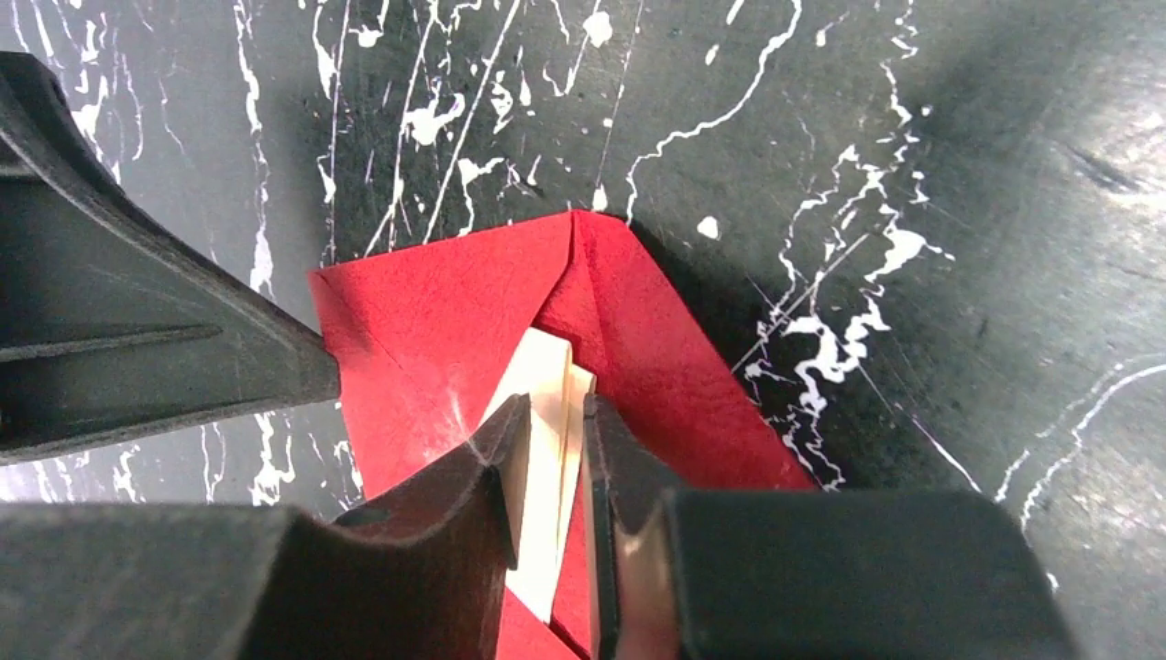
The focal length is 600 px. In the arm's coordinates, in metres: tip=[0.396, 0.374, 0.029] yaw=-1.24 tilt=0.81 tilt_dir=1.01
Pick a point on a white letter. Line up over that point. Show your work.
White letter: pixel (543, 365)
Where the gripper would land: (562, 401)
Error right in the image ≈ -0.007 m
Error up in the image ≈ 0.009 m
Image right, in the arm's axes = (cos(yaw), sin(yaw)) = (cos(-1.24), sin(-1.24)) = (0.325, -0.946)
Image up, in the arm's axes = (-sin(yaw), cos(yaw)) = (0.946, 0.325)
Move = error right × image right + error up × image up = -0.007 × (0.325, -0.946) + 0.009 × (0.946, 0.325) = (0.006, 0.010) m
Target = tip + move = (0.396, 0.374) + (0.006, 0.010) = (0.402, 0.384) m
Distance to move = √(0.006² + 0.010²) = 0.012 m
Lined up already (within 0.02 m)? 0.012 < 0.02, so yes
